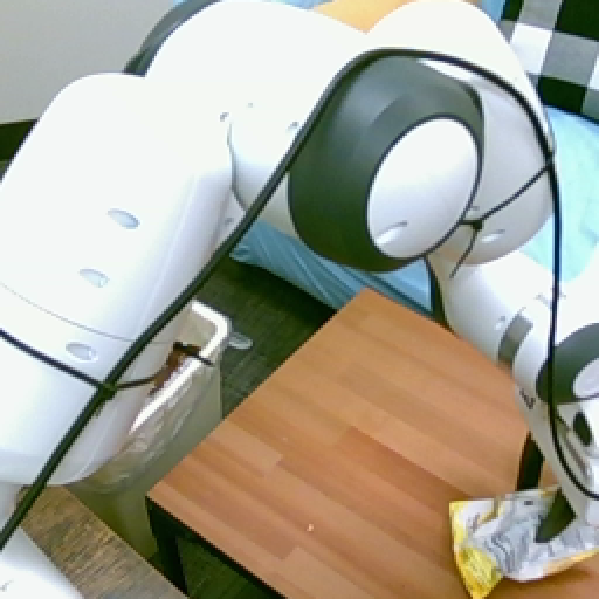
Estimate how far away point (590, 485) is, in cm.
82.9
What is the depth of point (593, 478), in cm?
82.4
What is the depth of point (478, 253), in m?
0.60
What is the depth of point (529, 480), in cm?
99.4
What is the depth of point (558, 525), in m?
0.92
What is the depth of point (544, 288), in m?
0.77
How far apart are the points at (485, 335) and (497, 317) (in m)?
0.02
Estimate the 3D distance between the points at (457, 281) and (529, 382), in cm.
10.8
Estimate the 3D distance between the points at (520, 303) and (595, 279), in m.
0.07
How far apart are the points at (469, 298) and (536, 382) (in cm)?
9.7
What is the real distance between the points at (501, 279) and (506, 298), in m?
0.02
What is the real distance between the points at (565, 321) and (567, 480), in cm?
21.3
